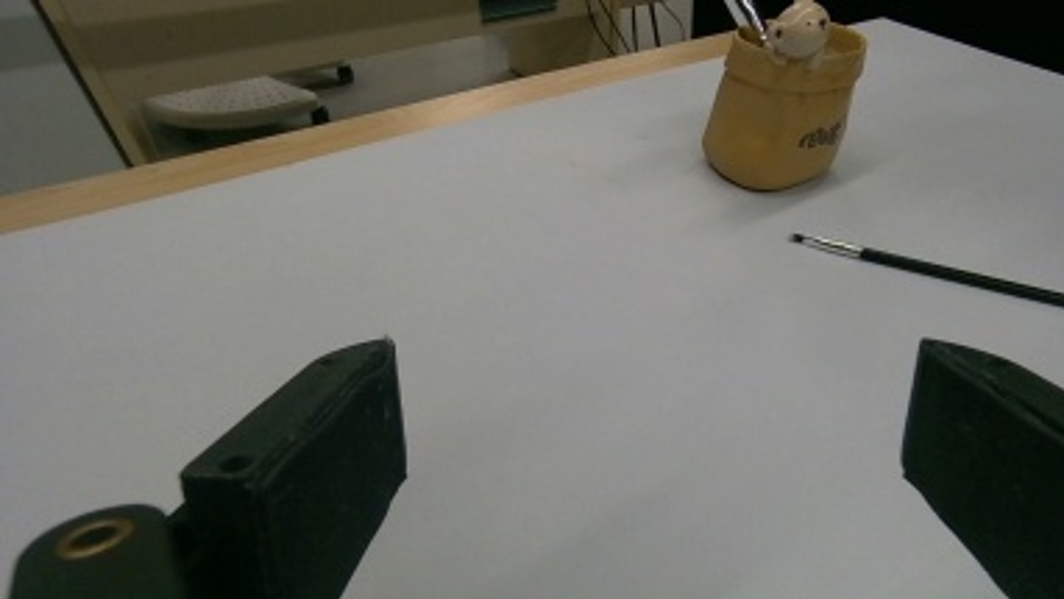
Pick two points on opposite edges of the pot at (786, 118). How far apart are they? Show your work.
Real size ≈ 7.9 cm
Opposite edges: (720, 85), (849, 123)
Size in the image = √((849 − 720)² + (123 − 85)²) = 134 px
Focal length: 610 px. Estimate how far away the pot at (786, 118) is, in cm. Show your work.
Distance from the camera = focal length × real size / size in the image = 610 × 7.9 / 134 = 36.0 cm
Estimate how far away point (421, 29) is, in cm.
142.0
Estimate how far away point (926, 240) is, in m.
0.332
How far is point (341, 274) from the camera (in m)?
0.302
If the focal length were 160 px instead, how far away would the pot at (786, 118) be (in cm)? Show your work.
Distance from the camera = focal length × real size / size in the image = 160 × 7.9 / 134 = 9.4 cm
